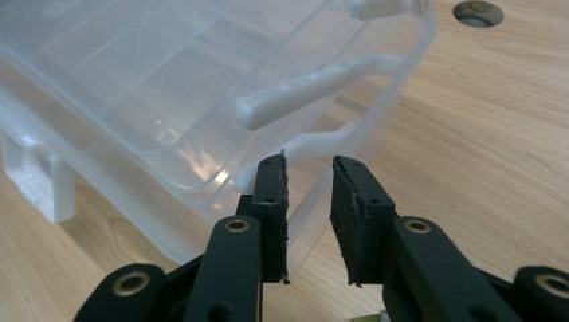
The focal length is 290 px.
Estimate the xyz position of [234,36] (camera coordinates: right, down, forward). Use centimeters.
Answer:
(-4.9, -12.3, 28.9)

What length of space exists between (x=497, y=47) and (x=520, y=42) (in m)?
0.024

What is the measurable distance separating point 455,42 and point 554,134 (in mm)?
126

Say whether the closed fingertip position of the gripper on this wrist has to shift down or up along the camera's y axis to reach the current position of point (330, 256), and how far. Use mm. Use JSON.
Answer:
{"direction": "down", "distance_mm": 58}

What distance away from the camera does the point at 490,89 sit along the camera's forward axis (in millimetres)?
258

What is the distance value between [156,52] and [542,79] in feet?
1.168

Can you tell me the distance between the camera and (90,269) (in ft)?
0.674

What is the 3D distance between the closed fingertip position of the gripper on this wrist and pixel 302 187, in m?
0.110

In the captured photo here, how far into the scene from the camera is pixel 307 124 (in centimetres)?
25.2

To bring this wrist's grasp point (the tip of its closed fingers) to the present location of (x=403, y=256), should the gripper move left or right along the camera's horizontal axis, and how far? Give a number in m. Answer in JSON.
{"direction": "right", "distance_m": 0.017}

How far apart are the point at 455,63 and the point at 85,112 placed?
346 mm

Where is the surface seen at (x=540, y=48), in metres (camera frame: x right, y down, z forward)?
(0.246, -0.107, 0.278)

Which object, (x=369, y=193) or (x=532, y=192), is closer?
(x=369, y=193)

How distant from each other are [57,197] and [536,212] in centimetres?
30.4

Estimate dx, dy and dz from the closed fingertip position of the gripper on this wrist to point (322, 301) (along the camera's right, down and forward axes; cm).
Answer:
(1.5, 8.1, 6.9)

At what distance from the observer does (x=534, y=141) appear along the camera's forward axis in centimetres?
22.7

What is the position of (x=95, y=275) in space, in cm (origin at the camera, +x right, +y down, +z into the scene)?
(-13.2, 8.1, 20.3)

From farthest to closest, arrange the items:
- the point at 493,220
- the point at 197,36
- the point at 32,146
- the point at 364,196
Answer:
the point at 197,36
the point at 493,220
the point at 32,146
the point at 364,196

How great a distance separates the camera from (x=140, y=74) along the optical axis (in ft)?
0.893

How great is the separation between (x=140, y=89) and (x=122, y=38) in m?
0.064

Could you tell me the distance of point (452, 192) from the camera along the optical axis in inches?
8.32

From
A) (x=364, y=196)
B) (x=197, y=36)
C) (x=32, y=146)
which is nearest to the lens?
(x=364, y=196)

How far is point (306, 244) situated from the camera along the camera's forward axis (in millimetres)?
198

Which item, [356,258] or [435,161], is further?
[435,161]

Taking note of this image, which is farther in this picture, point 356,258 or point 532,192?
point 532,192

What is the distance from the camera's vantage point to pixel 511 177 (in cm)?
21.3

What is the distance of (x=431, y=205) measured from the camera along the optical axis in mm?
208
